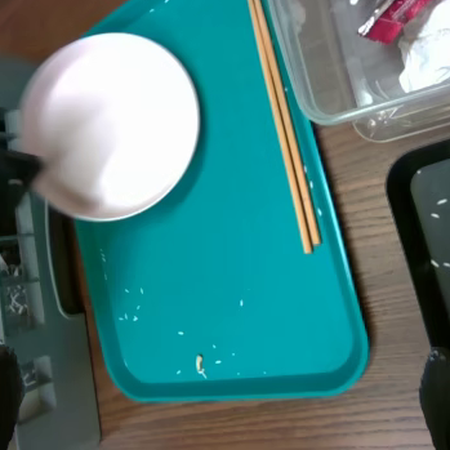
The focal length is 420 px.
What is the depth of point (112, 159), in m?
0.435
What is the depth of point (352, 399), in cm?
34.7
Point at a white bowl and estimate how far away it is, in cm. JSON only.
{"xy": [110, 101], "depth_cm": 43.8}
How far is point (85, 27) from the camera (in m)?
0.494
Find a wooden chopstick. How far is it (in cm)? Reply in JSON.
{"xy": [253, 9], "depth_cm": 36.9}
